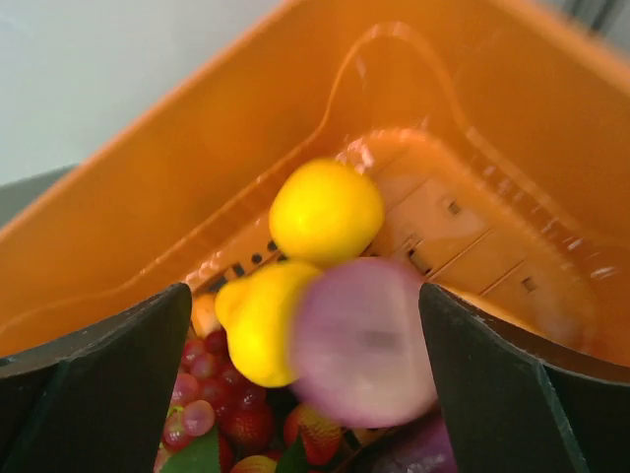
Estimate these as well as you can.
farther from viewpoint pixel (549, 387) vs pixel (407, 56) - pixel (407, 56)
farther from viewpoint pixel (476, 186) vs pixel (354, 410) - pixel (476, 186)
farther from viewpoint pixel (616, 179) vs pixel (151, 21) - pixel (151, 21)
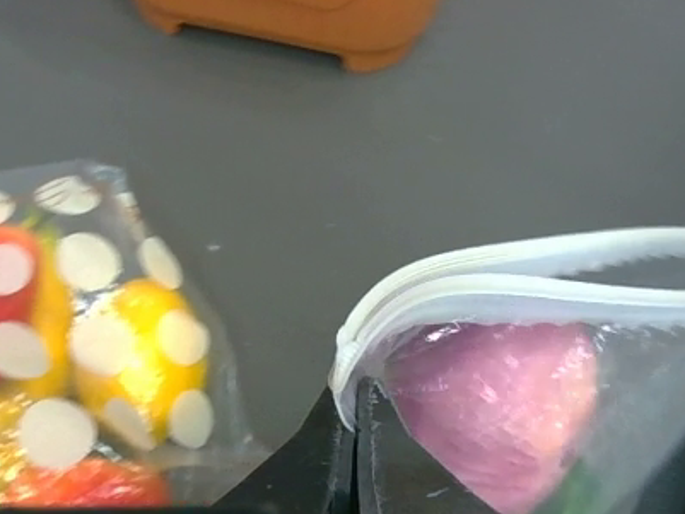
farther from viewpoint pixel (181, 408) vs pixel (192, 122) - pixel (192, 122)
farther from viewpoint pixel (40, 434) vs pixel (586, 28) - pixel (586, 28)
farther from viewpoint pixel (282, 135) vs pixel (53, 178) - pixel (282, 135)
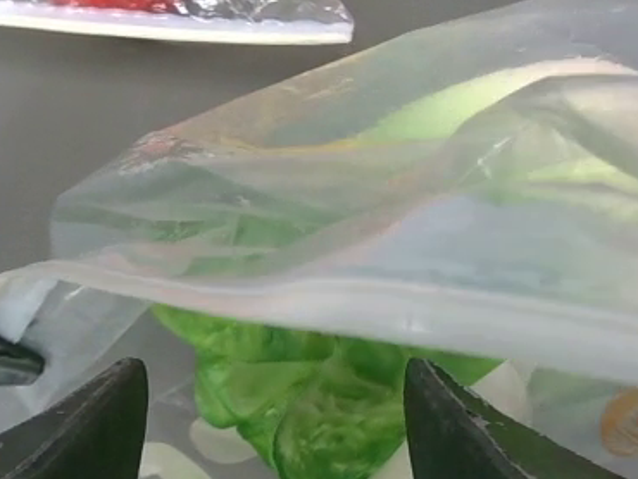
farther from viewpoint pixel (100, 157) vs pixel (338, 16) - pixel (100, 157)
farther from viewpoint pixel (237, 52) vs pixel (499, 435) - pixel (237, 52)
